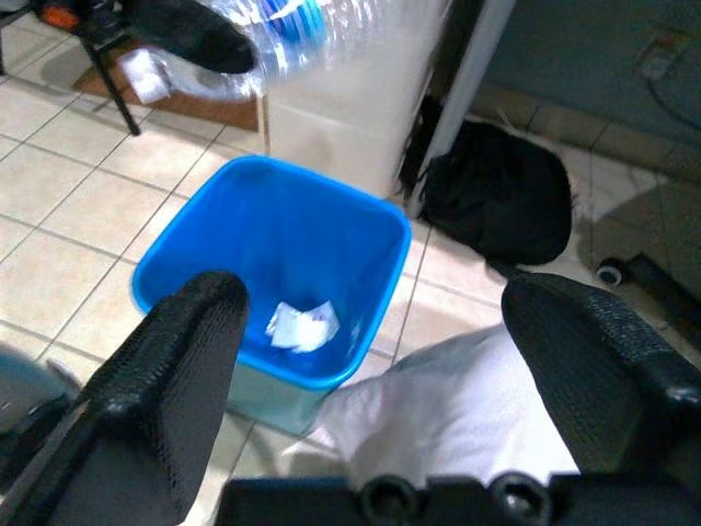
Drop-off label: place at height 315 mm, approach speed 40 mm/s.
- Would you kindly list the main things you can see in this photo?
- I can see a blue bin with crumpled white paper inside, a clear plastic bottle, a black bag, pale floor tiles and dark gripper fingers.
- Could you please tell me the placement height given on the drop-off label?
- The placement height on the label is 315 mm.
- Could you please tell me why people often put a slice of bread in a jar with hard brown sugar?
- The sugar takes up moisture from the bread, which helps it become soft again.
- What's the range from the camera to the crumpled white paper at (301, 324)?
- Maybe 768 millimeters.
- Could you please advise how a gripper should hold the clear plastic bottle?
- Please grip it gently but securely around its body, as thin plastic can dent or slip if squeezed too hard.
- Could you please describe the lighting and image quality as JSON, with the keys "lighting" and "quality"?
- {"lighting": "uneven, bright on the left side of the floor and dim in the upper right", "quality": "somewhat soft and grainy"}
